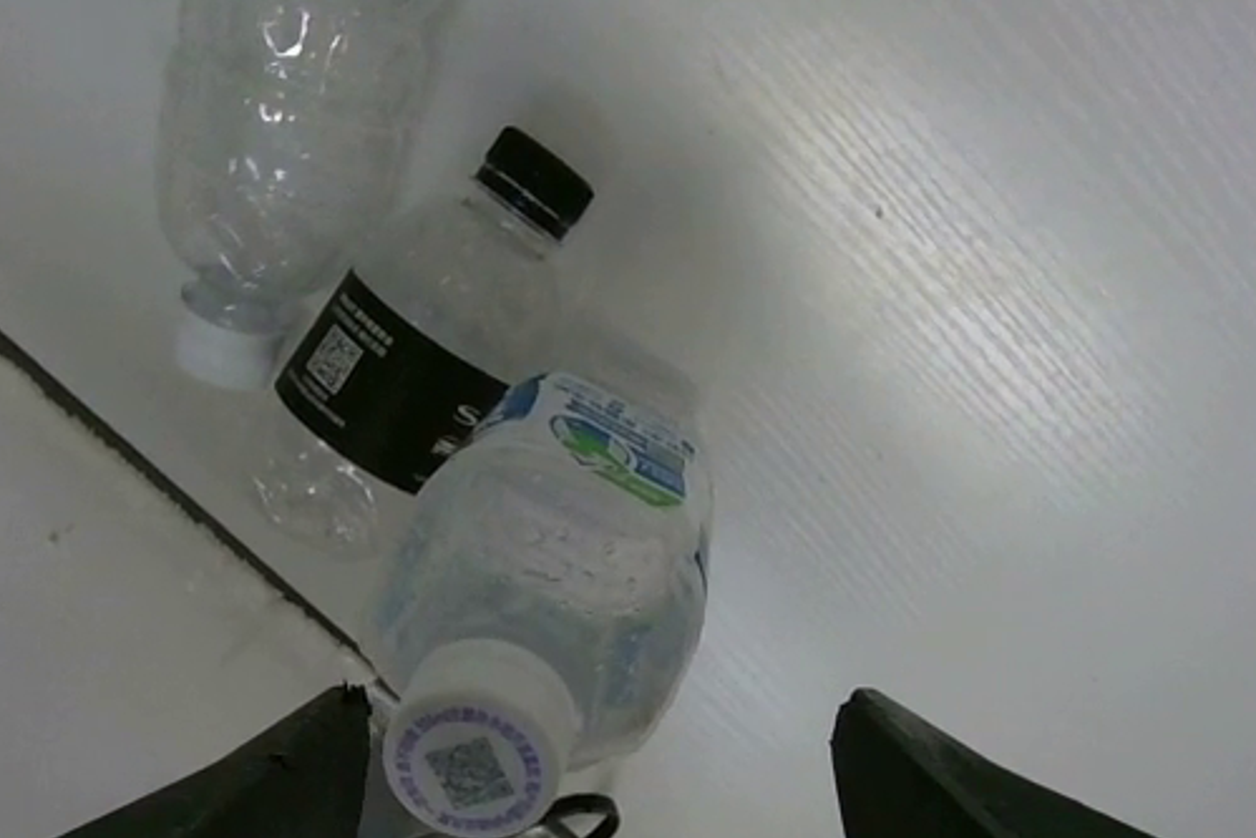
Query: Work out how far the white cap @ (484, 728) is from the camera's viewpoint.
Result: 16 cm
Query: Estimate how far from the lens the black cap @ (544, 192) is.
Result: 28 cm
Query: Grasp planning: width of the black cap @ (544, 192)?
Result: 2 cm
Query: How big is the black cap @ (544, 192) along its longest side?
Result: 3 cm
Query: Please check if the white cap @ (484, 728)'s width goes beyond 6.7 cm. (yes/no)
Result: No
